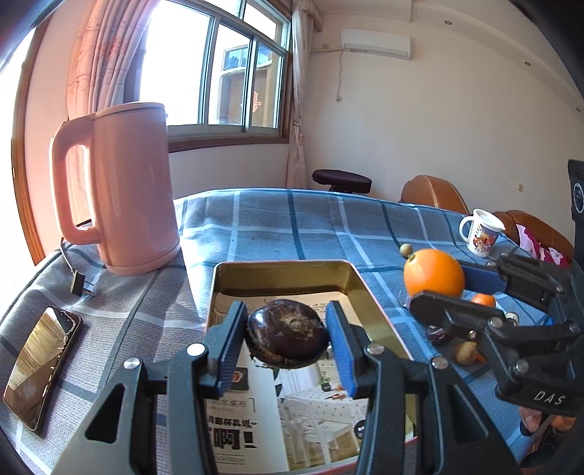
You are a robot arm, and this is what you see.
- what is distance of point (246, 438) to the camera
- 11 centimetres.
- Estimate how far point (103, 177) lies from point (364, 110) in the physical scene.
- 260 centimetres.
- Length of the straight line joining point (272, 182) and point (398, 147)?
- 147 centimetres.
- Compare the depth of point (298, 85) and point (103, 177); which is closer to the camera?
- Point (103, 177).
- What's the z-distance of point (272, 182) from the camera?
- 220 centimetres.
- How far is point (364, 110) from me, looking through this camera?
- 203 centimetres.
